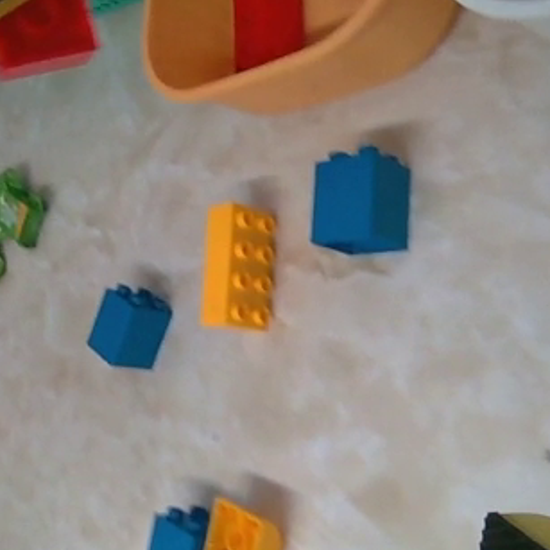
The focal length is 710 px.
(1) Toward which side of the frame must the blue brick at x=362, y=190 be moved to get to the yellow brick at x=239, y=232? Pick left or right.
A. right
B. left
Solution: B.
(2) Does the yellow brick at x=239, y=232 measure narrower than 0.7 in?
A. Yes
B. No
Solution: B.
